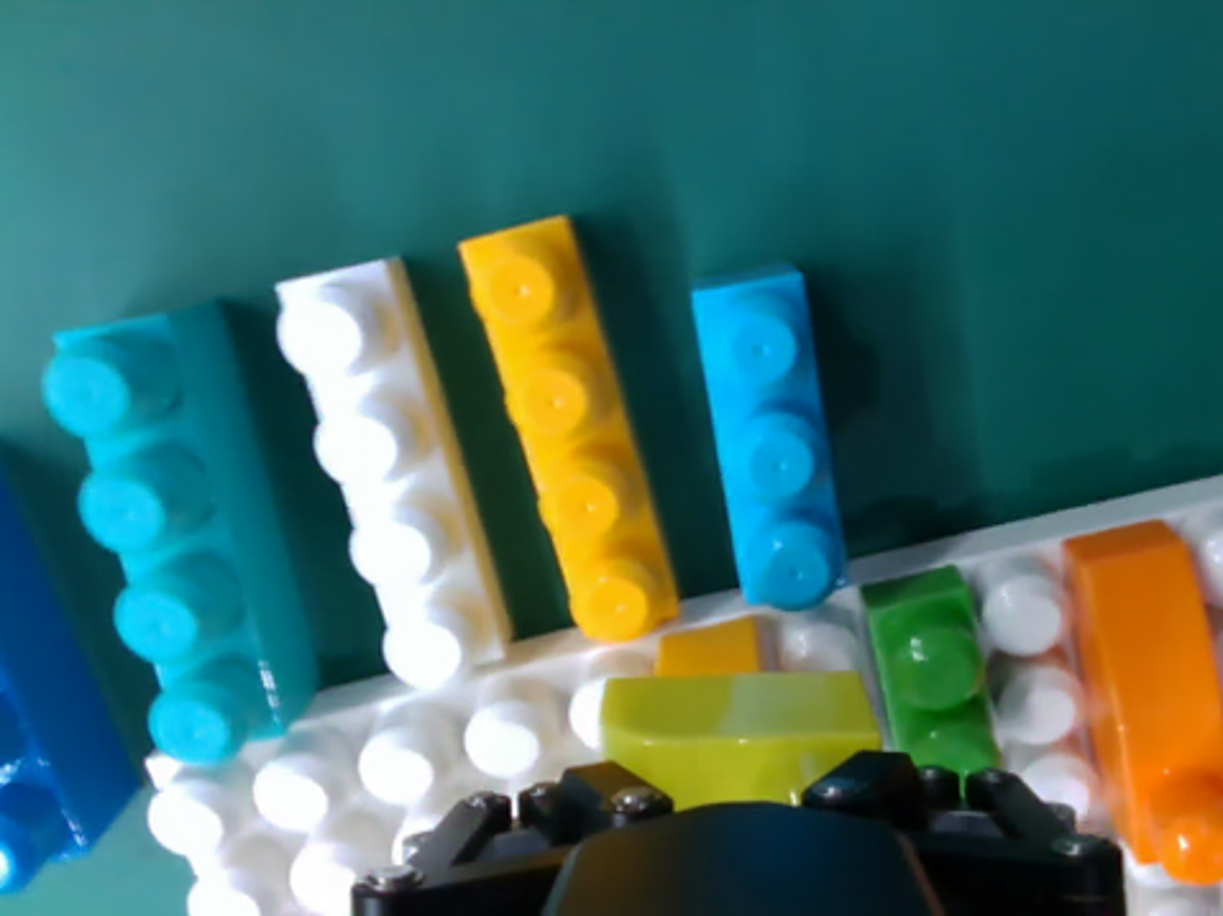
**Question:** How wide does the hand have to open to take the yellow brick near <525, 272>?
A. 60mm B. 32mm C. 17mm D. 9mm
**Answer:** B

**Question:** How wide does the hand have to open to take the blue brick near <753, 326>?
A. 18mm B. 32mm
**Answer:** B

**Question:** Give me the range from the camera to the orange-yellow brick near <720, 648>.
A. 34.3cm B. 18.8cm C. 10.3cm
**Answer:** A

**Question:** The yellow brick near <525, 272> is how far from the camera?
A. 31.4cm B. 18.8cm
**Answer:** A

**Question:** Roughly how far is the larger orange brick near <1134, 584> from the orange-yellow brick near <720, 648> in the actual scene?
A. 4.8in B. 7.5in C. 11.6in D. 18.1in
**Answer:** A

